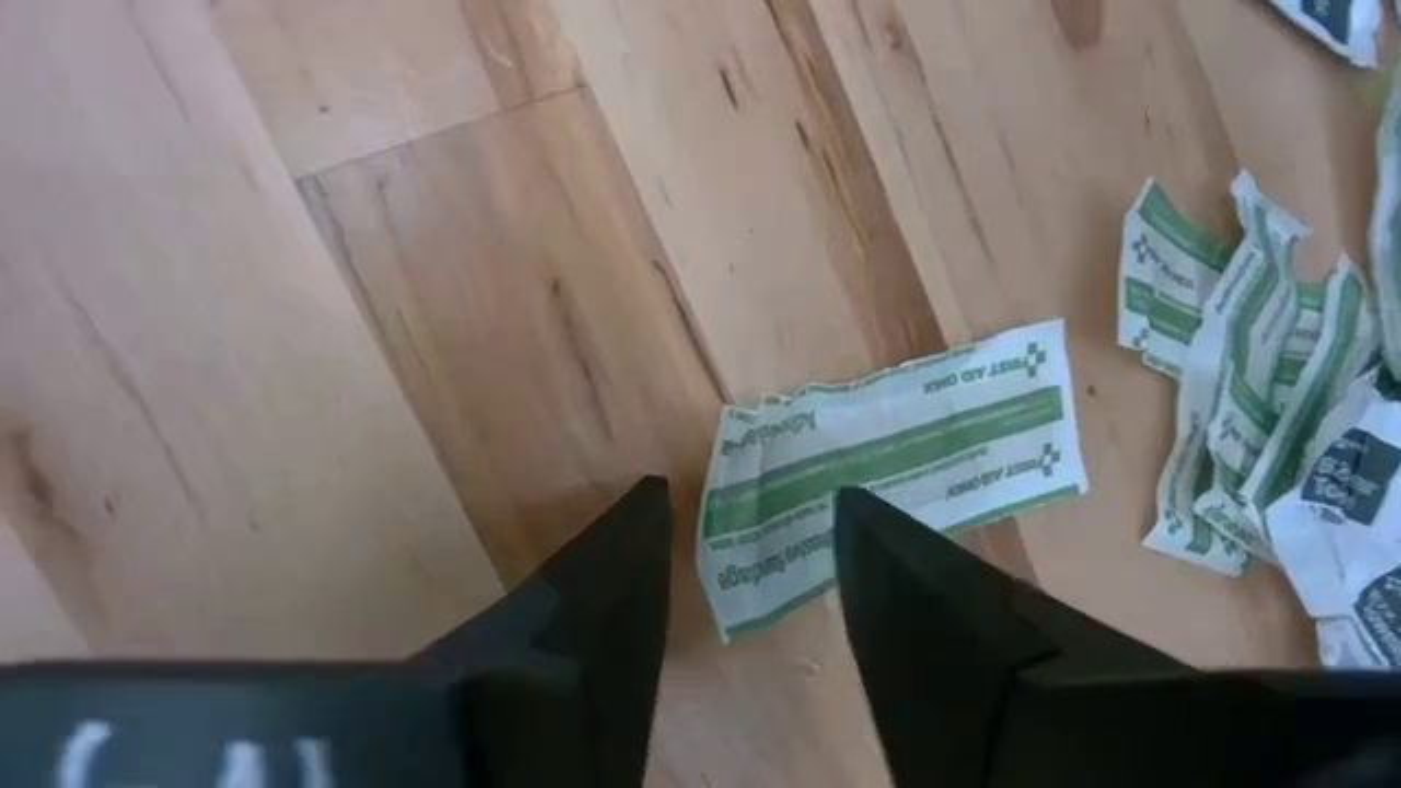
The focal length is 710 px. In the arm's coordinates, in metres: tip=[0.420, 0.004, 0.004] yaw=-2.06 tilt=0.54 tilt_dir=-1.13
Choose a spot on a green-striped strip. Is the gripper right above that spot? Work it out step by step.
Green-striped strip: pixel (751, 502)
Where the gripper would land: (770, 523)
Error right in the image ≈ -0.004 m
Error up in the image ≈ 0.003 m
Image right, in the arm's axes = (cos(yaw), sin(yaw)) = (cos(-2.06), sin(-2.06)) = (-0.470, -0.883)
Image up, in the arm's axes = (-sin(yaw), cos(yaw)) = (0.883, -0.470)
Move = error right × image right + error up × image up = -0.004 × (-0.470, -0.883) + 0.003 × (0.883, -0.470) = (0.005, 0.002) m
Goal = tip + move = (0.420, 0.004) + (0.005, 0.002) = (0.425, 0.006) m
Length of the move = √(0.005² + 0.002²) = 0.005 m
Lined up (within 0.02 m)? 0.005 < 0.02, so yes
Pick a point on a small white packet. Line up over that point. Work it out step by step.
Small white packet: pixel (1345, 33)
Where the gripper would land: (770, 523)
Error right in the image ≈ 0.151 m
Error up in the image ≈ 0.110 m
Image right, in the arm's axes = (cos(yaw), sin(yaw)) = (cos(-2.06), sin(-2.06)) = (-0.470, -0.883)
Image up, in the arm's axes = (-sin(yaw), cos(yaw)) = (0.883, -0.470)
Move = error right × image right + error up × image up = 0.151 × (-0.470, -0.883) + 0.110 × (0.883, -0.470) = (0.026, -0.185) m
Goal = tip + move = (0.420, 0.004) + (0.026, -0.185) = (0.446, -0.181) m
Length of the move = √(0.026² + (-0.185)²) = 0.187 m
Lined up already (within 0.02 m)? 0.187 ≥ 0.02, so no
